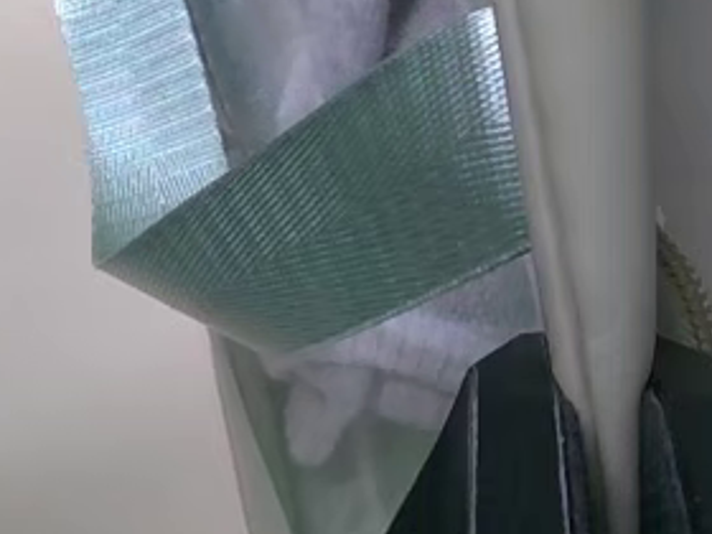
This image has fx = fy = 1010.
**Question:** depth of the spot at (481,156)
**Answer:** 8.8 centimeters

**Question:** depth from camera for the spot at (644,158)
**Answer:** 7.8 centimeters

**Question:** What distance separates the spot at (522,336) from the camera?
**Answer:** 8.4 centimeters

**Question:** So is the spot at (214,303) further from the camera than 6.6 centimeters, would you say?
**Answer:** yep

